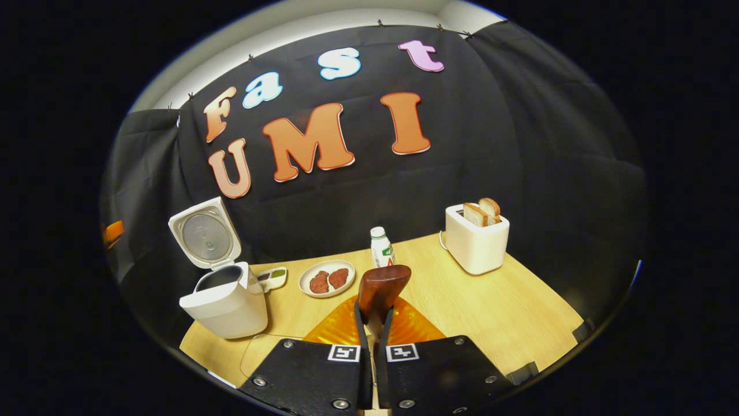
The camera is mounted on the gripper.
Please verify whether the lens is less than 30 in from the spot at pixel (479, 300). Write 1 for yes and 0 for no. Answer: 1
I wonder if the spot at pixel (400, 331) is further away from the camera than the spot at pixel (451, 266). Write 1 for yes and 0 for no. Answer: 0
Compute the depth difference, the spot at pixel (407, 235) minus the spot at pixel (288, 318). Answer: 14.7 in
